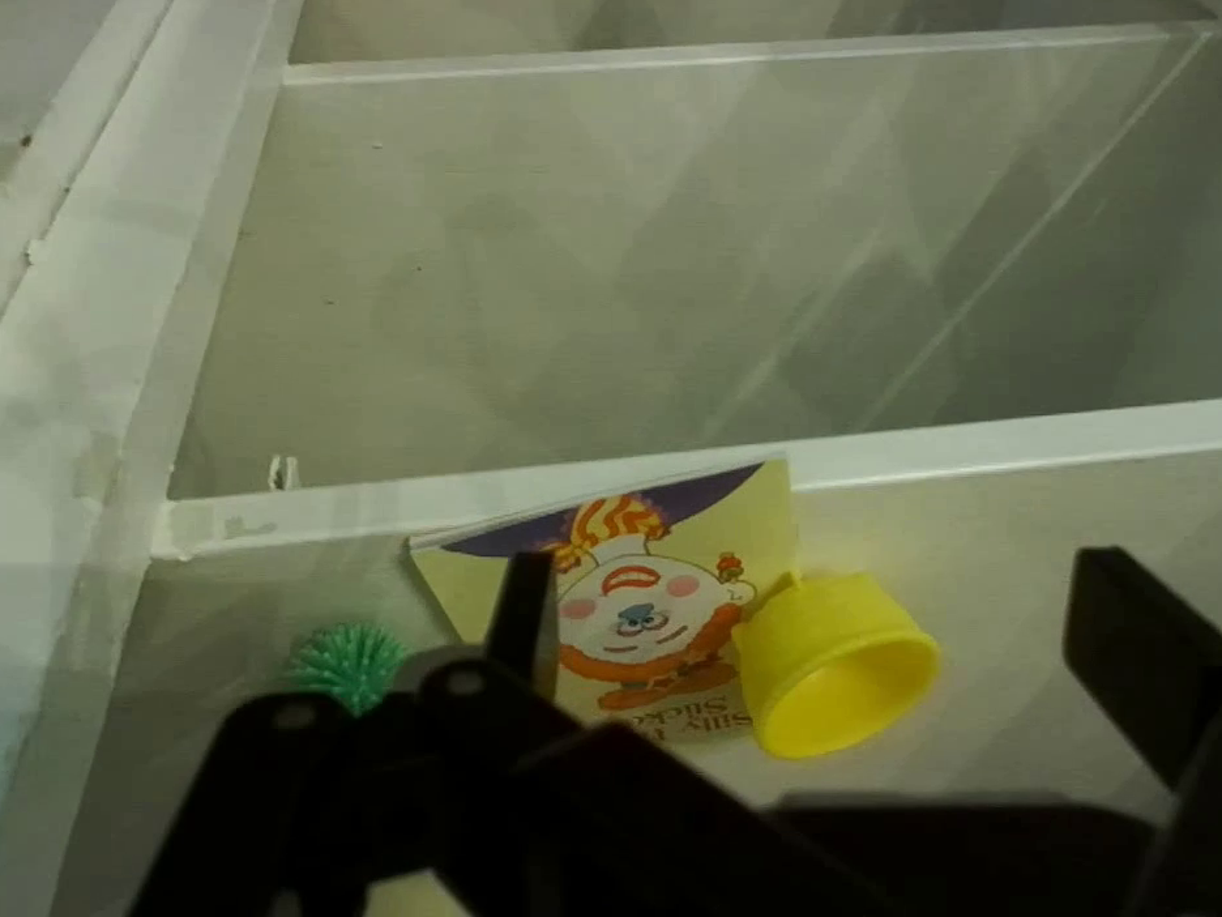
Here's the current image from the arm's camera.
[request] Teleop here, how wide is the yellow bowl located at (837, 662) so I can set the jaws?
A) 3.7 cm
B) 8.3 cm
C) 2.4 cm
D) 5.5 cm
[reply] D) 5.5 cm
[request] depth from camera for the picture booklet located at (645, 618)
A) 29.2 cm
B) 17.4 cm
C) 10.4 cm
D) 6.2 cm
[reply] A) 29.2 cm
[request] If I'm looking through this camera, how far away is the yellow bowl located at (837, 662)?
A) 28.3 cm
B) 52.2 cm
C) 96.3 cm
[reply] A) 28.3 cm
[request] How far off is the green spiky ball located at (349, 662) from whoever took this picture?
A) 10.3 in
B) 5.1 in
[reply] A) 10.3 in
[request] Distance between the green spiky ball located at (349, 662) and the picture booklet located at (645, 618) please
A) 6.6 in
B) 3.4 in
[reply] B) 3.4 in
